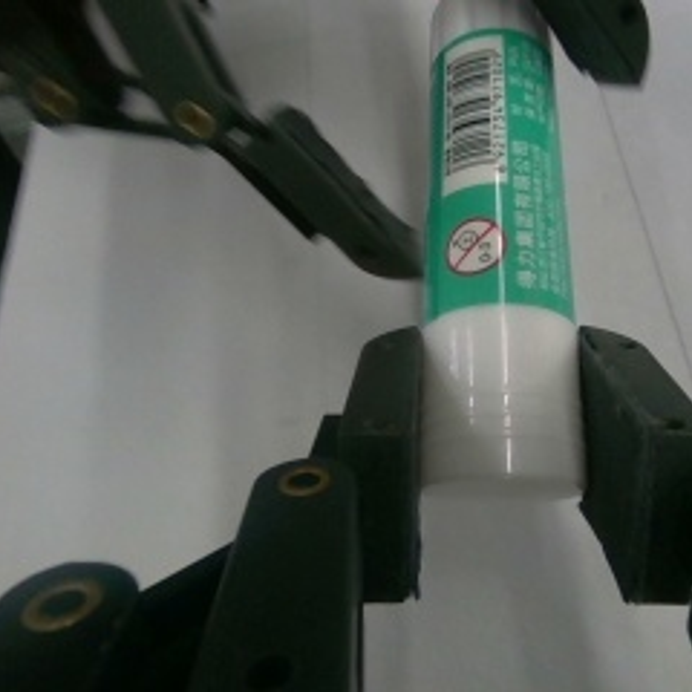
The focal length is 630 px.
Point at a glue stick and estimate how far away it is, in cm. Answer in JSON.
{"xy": [500, 379], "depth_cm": 7.8}
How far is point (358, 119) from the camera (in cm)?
20.5
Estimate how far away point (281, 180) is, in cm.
11.4
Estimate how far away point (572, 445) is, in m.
0.08
